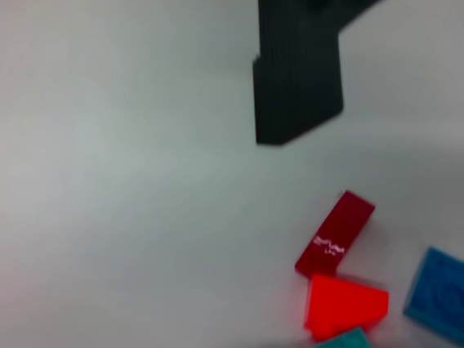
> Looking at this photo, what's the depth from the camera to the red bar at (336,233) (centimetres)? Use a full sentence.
From the lens, the red bar at (336,233) is about 22.4 cm away.
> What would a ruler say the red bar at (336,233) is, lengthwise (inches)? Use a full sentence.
Lengthwise, the red bar at (336,233) comes in at around 1.8 in.
